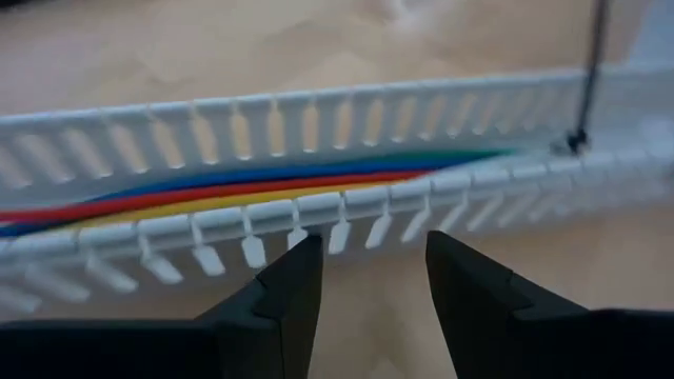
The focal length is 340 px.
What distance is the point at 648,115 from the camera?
0.20 metres

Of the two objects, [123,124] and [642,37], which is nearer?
[123,124]

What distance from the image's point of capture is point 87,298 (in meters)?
0.12

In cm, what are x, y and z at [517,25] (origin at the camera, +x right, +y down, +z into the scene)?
(13.7, -12.8, 26.0)

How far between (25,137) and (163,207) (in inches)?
2.07

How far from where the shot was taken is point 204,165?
5.99 inches

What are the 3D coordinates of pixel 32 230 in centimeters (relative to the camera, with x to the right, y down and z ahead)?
(-12.1, 1.5, 13.3)

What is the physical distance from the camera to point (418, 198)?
0.11m

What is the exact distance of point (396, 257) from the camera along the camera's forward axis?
0.14 m

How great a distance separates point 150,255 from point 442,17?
0.26 meters

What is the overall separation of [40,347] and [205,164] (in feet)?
0.41

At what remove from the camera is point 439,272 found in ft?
0.30

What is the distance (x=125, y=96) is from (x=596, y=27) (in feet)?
1.12

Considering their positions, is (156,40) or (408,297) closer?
(408,297)

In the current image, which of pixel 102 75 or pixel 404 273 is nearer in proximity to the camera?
pixel 404 273

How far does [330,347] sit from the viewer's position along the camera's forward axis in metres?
0.12

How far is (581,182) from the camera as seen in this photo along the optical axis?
0.435 feet
